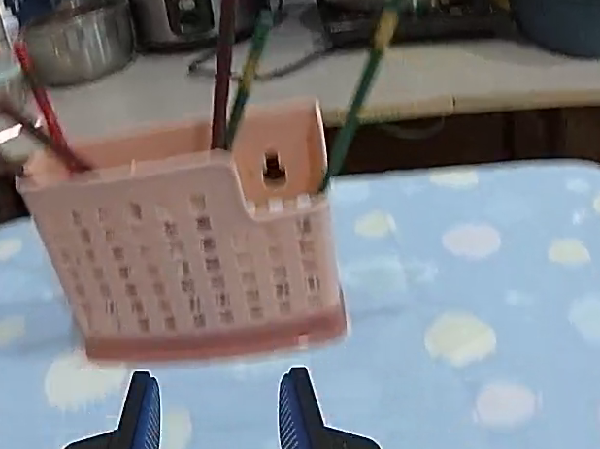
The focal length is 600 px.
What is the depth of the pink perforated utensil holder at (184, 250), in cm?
37.7
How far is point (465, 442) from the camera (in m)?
0.298
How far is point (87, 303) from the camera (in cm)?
39.7
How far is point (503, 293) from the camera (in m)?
0.390
